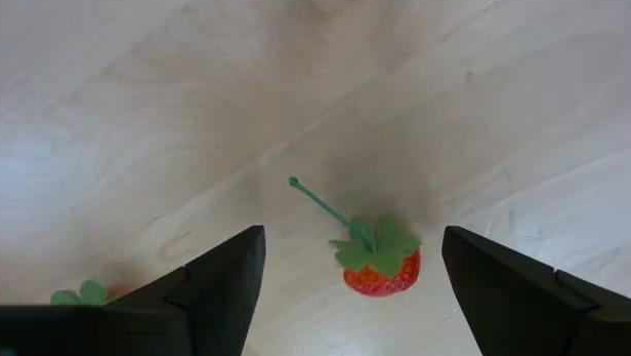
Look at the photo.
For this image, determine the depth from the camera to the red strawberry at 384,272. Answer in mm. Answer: 105
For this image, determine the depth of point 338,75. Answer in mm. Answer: 92
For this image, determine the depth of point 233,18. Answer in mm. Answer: 87
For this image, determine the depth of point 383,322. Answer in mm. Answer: 124
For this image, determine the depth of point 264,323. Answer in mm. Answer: 124
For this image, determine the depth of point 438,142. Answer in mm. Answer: 100
